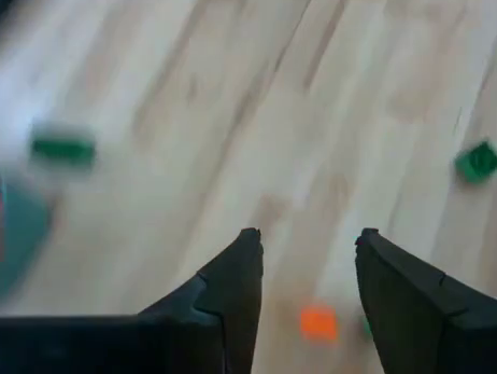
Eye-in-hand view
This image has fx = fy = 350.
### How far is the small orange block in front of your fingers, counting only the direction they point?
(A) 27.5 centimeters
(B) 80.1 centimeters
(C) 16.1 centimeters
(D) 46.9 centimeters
(C)

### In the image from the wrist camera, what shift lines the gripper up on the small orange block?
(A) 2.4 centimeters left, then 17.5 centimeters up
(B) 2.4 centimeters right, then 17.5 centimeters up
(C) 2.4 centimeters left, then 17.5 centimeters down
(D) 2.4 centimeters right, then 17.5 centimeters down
(D)

